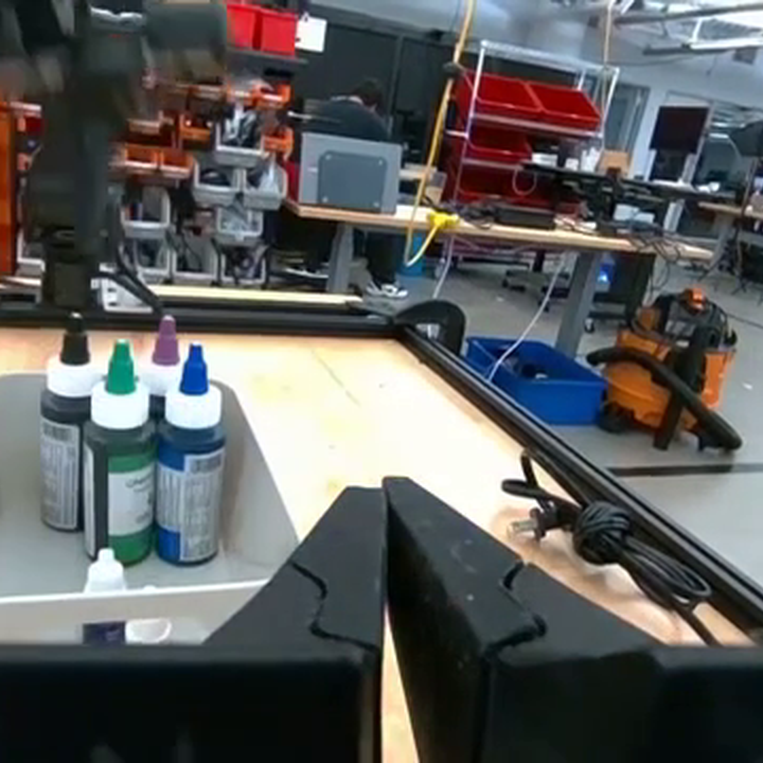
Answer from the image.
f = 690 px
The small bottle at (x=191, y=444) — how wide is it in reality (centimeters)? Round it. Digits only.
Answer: 3
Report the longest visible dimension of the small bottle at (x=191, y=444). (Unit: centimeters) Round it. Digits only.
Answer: 11
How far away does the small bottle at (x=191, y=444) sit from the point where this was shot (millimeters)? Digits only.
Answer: 338
